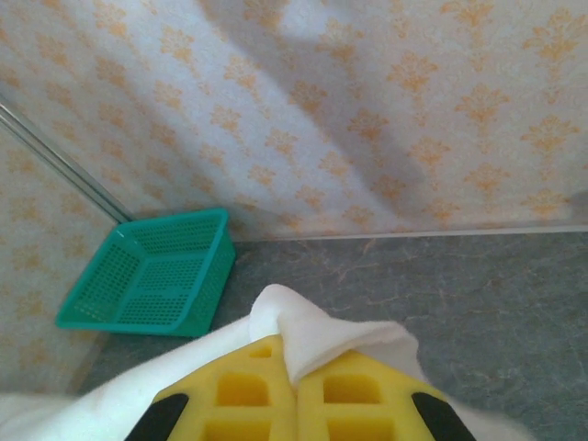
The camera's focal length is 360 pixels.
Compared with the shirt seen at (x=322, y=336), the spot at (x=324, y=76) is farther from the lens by 0.381 m.
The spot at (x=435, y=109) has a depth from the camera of 0.455 m.
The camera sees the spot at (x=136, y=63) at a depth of 0.524 m.
